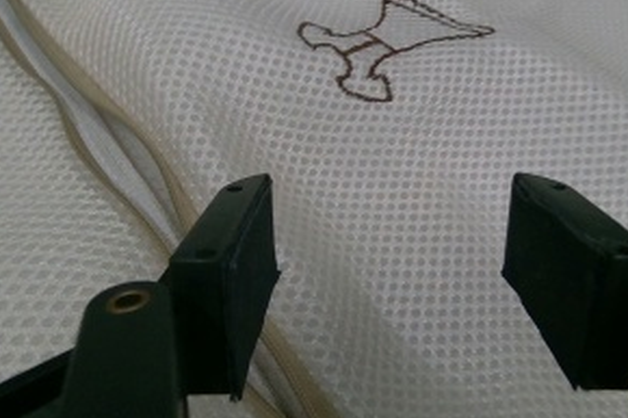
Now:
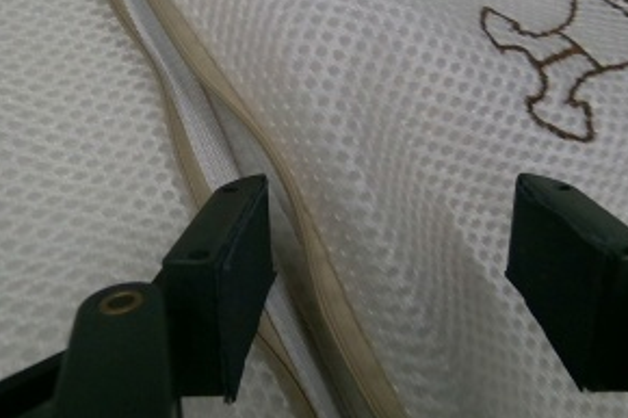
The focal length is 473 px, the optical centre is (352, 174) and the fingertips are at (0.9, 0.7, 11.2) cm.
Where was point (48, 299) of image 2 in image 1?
[15, 301]
